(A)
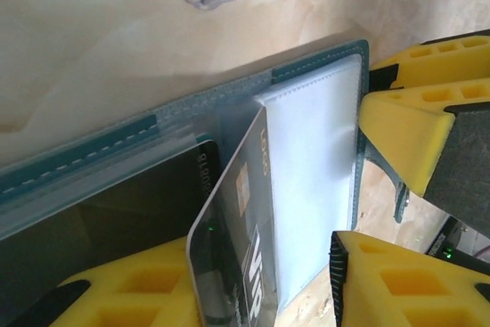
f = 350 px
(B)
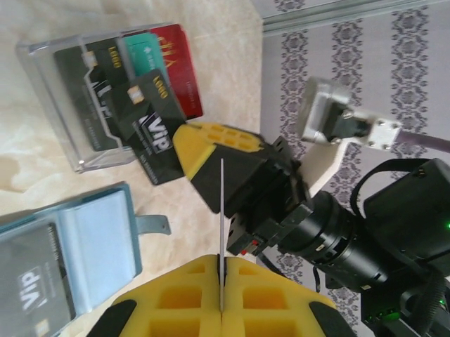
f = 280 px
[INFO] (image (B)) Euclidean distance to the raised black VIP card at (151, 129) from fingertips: 14.4 cm
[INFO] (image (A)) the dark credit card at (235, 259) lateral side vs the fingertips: Left
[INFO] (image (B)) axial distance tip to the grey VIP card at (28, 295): 6.7 cm
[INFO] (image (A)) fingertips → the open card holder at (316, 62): 6.8 cm
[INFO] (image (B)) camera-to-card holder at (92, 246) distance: 24.9 cm
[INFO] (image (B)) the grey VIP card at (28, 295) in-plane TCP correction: 13.9 cm left / 9.5 cm down
